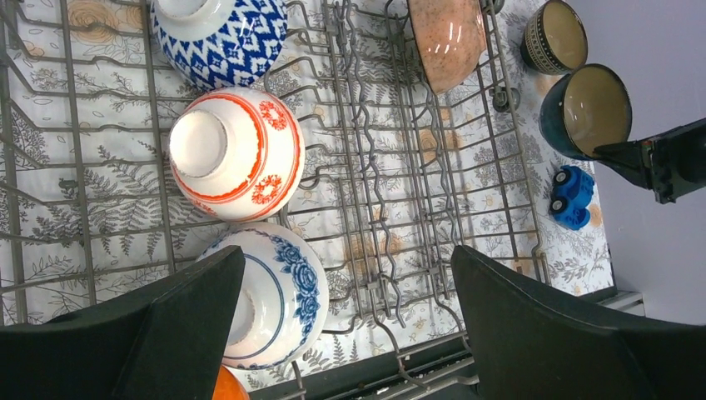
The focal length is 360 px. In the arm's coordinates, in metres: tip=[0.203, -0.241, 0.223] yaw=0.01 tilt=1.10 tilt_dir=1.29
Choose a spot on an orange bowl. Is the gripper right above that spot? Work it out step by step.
Orange bowl: pixel (229, 382)
Going straight down, the gripper lands at: (268, 253)
Offset right in the picture ≈ -0.018 m
Offset up in the picture ≈ -0.093 m
Picture right, in the arm's axes = (cos(yaw), sin(yaw)) = (cos(0.01), sin(0.01)) = (1.000, 0.010)
Picture up, in the arm's axes = (-sin(yaw), cos(yaw)) = (-0.010, 1.000)
Move = offset right * picture right + offset up * picture up = -0.018 * (1.000, 0.010) + (-0.093) * (-0.010, 1.000) = (-0.017, -0.093) m
Goal = tip + move = (0.203, -0.241) + (-0.017, -0.093) = (0.186, -0.334) m
Distance to move = sqrt((-0.017)^2 + (-0.093)^2) = 0.095 m
Lined up (within 0.02 m)? 0.095 >= 0.02, so no
